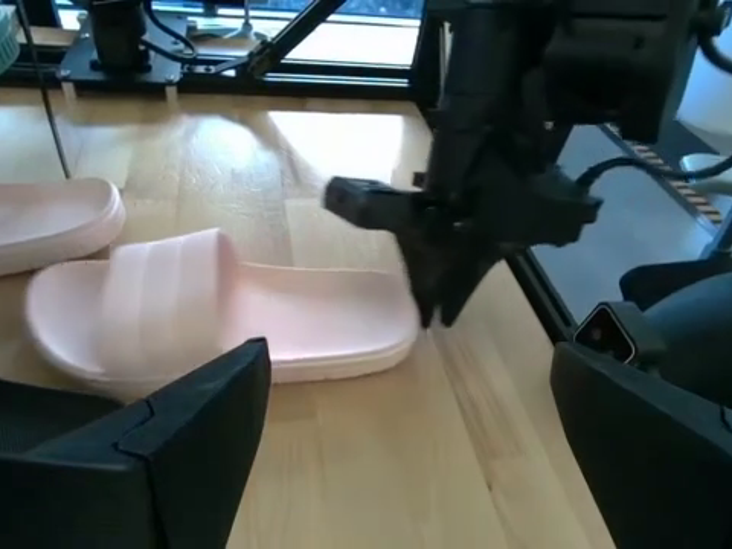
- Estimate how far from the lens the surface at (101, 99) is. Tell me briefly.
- Estimated at 0.54 meters.
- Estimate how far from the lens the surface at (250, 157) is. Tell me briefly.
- Estimated at 0.50 meters.
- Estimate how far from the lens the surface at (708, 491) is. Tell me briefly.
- Estimated at 0.06 meters.
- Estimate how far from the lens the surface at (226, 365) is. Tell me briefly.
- Estimated at 0.09 meters.
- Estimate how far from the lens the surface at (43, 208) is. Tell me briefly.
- Estimated at 0.38 meters.
